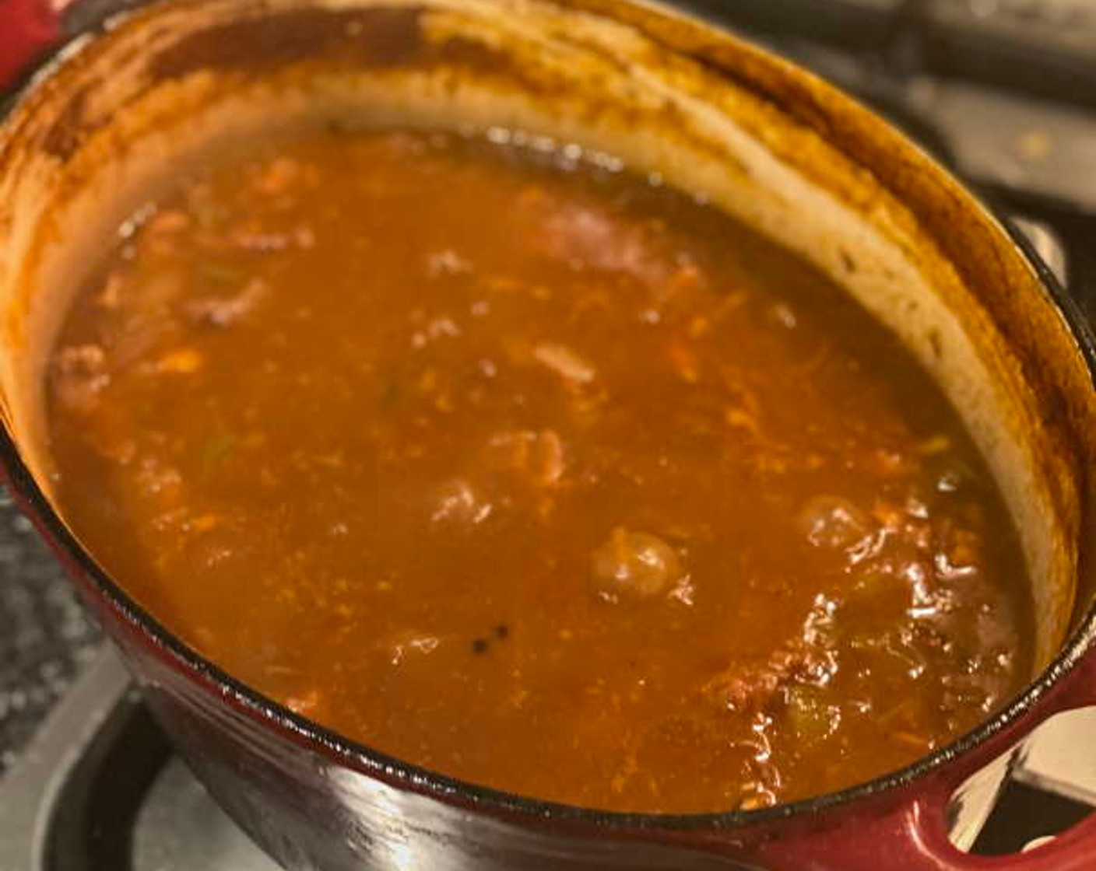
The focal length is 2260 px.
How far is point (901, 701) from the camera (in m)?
0.52
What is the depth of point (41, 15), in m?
0.59
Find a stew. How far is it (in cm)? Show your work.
Position in the image: (534, 476)
Opposite edges: (67, 318), (1027, 646)
Apparent span = sqrt((1027 - 67)^2 + (646 - 318)^2) = 1014 px
True span: about 25.5 cm
Depth = focal length * true span / apparent span = 2260 * 25.5 / 1014 = 56.8 cm
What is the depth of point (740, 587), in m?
0.55
